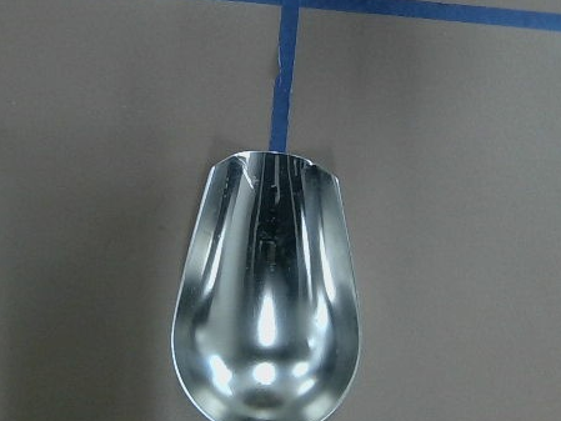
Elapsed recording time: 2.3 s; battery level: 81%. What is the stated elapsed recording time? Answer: The elapsed recording time is 2.3 s.
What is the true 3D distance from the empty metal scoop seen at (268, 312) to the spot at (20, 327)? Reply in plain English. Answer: Between the empty metal scoop seen at (268, 312) and the spot at (20, 327), the distance is 14.4 cm.
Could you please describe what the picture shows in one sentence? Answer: The picture shows a shiny, empty metal scoop above a plain greyish-brown surface marked with strips of blue tape.
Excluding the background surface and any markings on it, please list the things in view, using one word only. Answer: Scoop
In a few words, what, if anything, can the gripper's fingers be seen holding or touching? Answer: No gripper fingers are visible.
